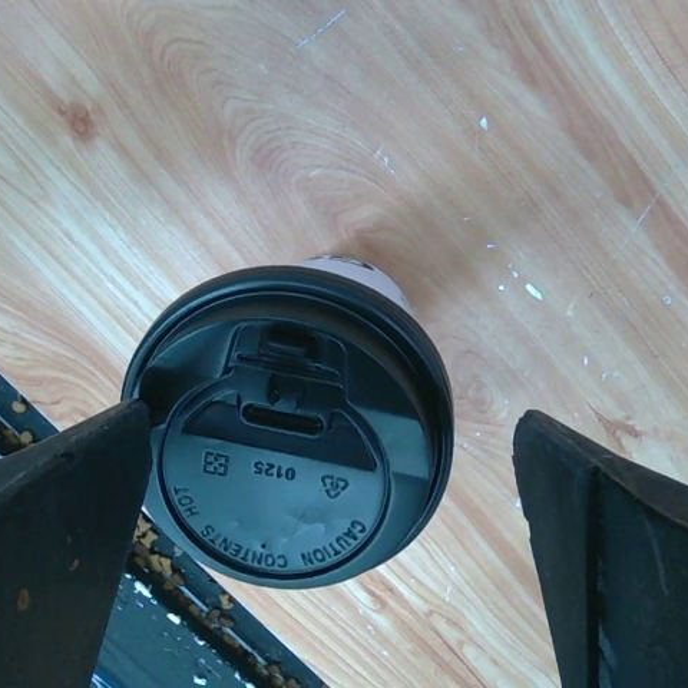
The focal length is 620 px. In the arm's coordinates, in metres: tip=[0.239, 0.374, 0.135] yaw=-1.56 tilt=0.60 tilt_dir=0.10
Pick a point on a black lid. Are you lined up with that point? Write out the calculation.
Black lid: pixel (291, 423)
Going straight down, the gripper lands at: (330, 414)
Error right in the image ≈ -0.009 m
Error up in the image ≈ -0.001 m
Image right, in the arm's axes = (cos(yaw), sin(yaw)) = (cos(-1.56), sin(-1.56)) = (0.011, -1.000)
Image up, in the arm's axes = (-sin(yaw), cos(yaw)) = (1.000, 0.011)
Move = error right * image right + error up * image up = -0.009 * (0.011, -1.000) + (-0.001) * (1.000, 0.011) = (-0.001, 0.009) m
Target = tip + move = (0.239, 0.374) + (-0.001, 0.009) = (0.238, 0.383) m
Length of the move = sqrt((-0.001)^2 + 0.009^2) = 0.009 m
Lined up (within 0.02 m)? 0.009 < 0.02, so yes
